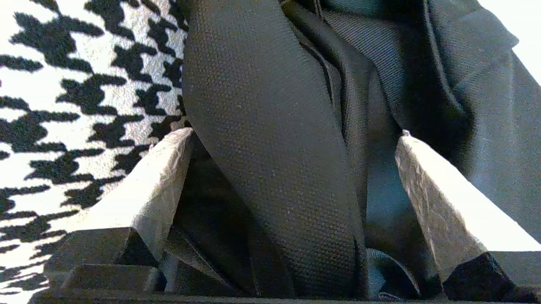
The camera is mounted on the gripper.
Q1. What's the depth to the spot at [375, 46]?
[a] 0.202m
[b] 0.079m
[c] 0.126m
[d] 0.050m
A1. [c]

Q2. Report the depth value at the spot at [369, 29].
[a] 0.506m
[b] 0.253m
[c] 1.013m
[d] 0.126m
A2. [d]

Q3. Tell me the distance between the spot at [375, 46] and the spot at [369, 29].
A3. 0.008m.

